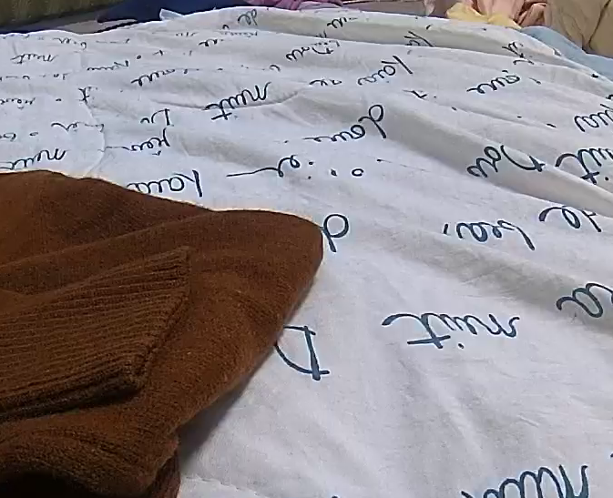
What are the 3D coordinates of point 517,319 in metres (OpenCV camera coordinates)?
(0.068, 0.020, 0.208)

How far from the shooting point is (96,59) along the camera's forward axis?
0.556m

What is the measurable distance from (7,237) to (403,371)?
0.163 m

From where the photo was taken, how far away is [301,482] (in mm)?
152

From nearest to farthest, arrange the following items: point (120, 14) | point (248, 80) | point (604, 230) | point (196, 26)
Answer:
point (604, 230), point (248, 80), point (196, 26), point (120, 14)

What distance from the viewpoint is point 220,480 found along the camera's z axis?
15.2 centimetres

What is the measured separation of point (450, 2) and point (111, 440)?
2.948ft

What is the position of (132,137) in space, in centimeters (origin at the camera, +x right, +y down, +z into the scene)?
(-9.8, -6.6, 38.0)

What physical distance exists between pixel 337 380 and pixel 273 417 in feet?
0.074

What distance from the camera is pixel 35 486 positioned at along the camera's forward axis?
5.20 inches

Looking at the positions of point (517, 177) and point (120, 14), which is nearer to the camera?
point (517, 177)

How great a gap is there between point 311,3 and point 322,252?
1.011 meters

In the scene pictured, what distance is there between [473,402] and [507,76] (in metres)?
0.322

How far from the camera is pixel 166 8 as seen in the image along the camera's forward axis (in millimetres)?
1118

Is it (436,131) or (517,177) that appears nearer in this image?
(517,177)

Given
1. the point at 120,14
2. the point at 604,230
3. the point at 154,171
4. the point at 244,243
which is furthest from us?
the point at 120,14

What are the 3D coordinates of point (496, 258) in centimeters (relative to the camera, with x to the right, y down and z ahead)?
(6.6, 0.1, 22.8)

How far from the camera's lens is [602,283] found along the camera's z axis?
0.216m

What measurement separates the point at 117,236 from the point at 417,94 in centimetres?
24.5

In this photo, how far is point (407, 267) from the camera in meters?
0.236

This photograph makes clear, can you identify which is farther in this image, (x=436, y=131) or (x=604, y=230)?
(x=436, y=131)

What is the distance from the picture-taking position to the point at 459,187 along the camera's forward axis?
11.58 inches

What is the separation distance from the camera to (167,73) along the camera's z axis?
0.476 m
